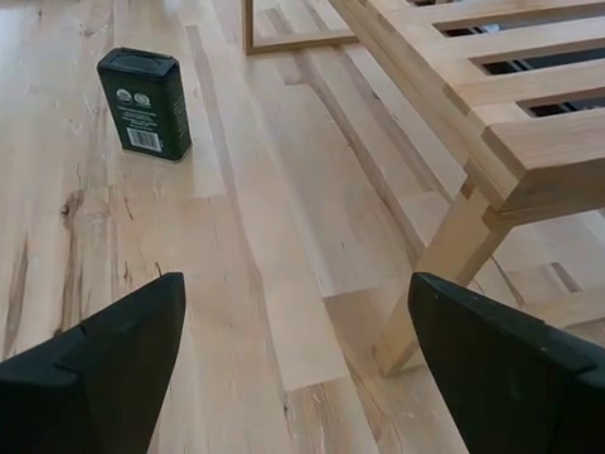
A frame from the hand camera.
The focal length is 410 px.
Operator: Is the separation between the point at x=52, y=270 and the camera under 13 cm?
Robot: No.
Operator: Could you estimate how far the point at x=17, y=289 is from the camera? [cm]
Robot: Depth: 26 cm.
Operator: Estimate the real-world distance between the point at x=330, y=260 and the point at x=17, y=289. [cm]
Robot: About 22 cm, straight-line.
Operator: Give me the depth of the point at x=456, y=169. [cm]
Robot: It's roughly 37 cm from the lens.
Operator: From the camera, how far is the point at x=281, y=329? [cm]
Robot: It's roughly 26 cm from the lens.
Operator: Find the distance between the point at x=330, y=260 and the camera. [cm]
Robot: The camera is 30 cm from the point at x=330, y=260.
Operator: The point at x=403, y=353 closer than 40 cm to the lens?
Robot: Yes.
